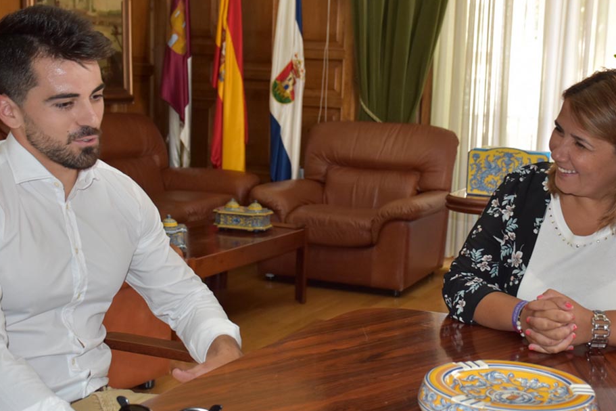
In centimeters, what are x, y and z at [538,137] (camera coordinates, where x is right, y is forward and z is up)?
(163, 566, 48)

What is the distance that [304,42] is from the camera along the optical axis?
6371mm

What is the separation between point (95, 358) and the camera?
6.14ft

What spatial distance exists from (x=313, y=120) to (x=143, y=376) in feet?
11.2

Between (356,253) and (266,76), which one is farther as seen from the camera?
(266,76)

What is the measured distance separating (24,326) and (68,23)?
0.65 m

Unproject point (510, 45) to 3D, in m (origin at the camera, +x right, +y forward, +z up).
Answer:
(1.45, 5.72, 1.14)

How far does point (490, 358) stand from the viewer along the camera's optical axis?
4.94 ft

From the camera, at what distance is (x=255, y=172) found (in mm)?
6677

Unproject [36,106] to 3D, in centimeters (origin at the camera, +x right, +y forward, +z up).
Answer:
(-58, 176, 21)

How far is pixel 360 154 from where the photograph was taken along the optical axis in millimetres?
5635

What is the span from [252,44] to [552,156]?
482cm

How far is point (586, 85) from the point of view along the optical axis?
6.26ft

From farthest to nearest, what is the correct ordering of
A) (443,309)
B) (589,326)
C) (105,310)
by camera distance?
(443,309), (105,310), (589,326)

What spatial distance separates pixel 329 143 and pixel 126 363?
9.29 ft

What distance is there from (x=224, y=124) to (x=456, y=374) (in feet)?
16.1

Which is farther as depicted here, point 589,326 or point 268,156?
point 268,156

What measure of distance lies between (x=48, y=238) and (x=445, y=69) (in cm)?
463

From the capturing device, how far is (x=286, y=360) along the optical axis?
57.0 inches

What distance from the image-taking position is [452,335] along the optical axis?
5.36ft

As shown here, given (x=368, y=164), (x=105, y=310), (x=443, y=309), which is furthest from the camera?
(x=368, y=164)

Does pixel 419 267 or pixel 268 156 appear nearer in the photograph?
pixel 419 267

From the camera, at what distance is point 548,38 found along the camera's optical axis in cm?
558
